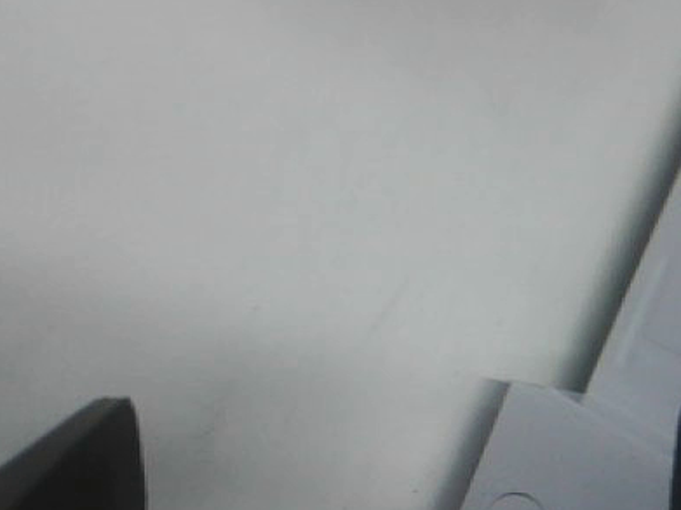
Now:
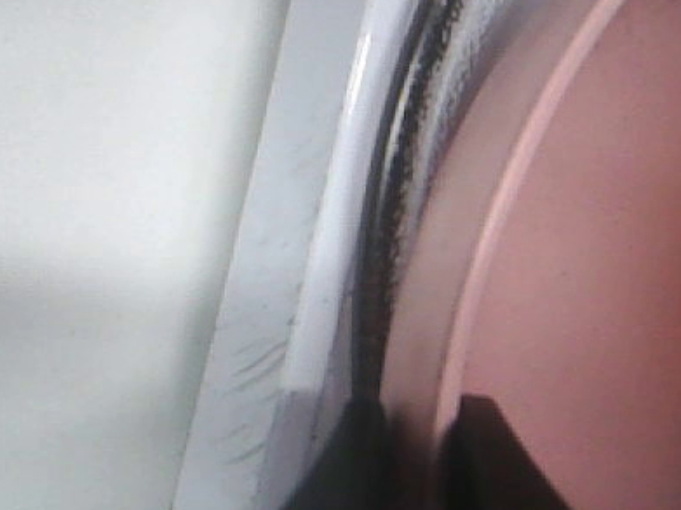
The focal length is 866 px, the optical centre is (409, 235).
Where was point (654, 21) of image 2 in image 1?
out of view
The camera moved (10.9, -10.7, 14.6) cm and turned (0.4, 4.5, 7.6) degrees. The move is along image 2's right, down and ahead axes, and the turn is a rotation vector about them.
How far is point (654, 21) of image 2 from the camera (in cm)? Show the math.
Same point in image 1: out of view, so can't triangulate
Estimated depth ~ 16.4 cm
